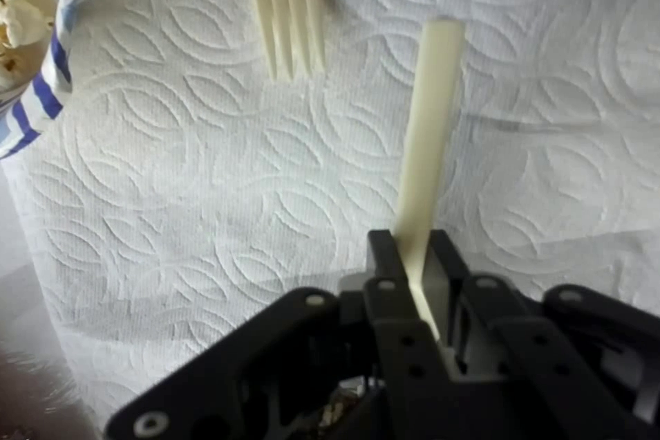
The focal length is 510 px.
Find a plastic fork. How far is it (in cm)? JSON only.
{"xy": [291, 22], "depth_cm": 18.9}
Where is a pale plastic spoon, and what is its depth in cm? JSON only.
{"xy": [429, 126], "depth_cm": 14.6}
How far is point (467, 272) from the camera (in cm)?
13.8
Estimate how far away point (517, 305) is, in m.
0.119
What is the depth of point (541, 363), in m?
0.091
